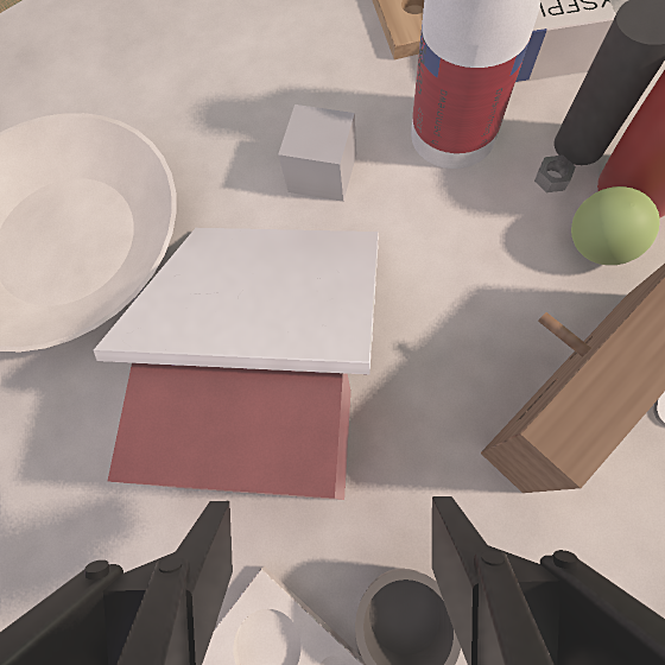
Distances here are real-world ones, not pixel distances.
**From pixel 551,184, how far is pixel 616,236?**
around 2.4 inches

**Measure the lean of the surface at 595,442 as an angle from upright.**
around 90°

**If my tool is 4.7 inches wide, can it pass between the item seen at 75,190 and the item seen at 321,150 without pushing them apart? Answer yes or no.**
no

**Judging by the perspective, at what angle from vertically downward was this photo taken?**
around 20°

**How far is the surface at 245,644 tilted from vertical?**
around 90°

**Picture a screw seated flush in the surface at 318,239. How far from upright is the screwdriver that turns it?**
around 37°

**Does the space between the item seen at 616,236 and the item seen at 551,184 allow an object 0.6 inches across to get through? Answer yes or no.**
yes

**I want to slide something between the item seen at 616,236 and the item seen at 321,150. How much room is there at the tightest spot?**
around 5.3 inches

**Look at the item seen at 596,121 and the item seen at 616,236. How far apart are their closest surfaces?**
around 1.4 inches

